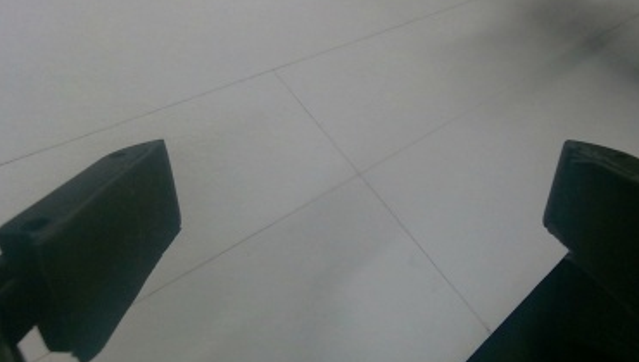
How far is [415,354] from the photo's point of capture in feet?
0.560

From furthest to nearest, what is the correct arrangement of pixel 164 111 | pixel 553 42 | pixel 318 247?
pixel 553 42
pixel 164 111
pixel 318 247

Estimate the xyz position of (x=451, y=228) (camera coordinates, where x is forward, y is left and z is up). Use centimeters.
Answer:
(21.0, -7.6, -2.7)

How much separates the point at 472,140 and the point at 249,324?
182 millimetres

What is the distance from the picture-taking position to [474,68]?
0.948ft

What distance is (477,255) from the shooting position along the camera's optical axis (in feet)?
0.670

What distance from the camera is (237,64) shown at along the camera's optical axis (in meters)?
0.246

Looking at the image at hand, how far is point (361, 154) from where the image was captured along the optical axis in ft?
0.741

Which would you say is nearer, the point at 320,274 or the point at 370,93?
the point at 320,274

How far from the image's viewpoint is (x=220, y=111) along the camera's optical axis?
22.4 cm

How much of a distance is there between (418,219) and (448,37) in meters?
0.175

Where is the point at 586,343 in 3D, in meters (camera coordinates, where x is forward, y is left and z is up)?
(0.185, -0.139, -0.085)

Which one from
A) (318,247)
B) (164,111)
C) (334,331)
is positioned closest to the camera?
(334,331)

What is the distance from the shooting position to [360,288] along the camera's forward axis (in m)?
0.183

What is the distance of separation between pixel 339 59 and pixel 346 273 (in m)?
0.154

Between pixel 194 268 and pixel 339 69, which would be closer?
pixel 194 268

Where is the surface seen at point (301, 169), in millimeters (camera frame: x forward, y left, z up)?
(213, 10, 6)

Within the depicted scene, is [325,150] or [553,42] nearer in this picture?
[325,150]

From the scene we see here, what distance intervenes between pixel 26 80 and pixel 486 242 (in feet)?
0.885

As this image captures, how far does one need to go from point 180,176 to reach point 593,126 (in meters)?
0.298

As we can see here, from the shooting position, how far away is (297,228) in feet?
0.636

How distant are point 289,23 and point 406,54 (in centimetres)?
9.0

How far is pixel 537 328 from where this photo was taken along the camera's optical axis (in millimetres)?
187
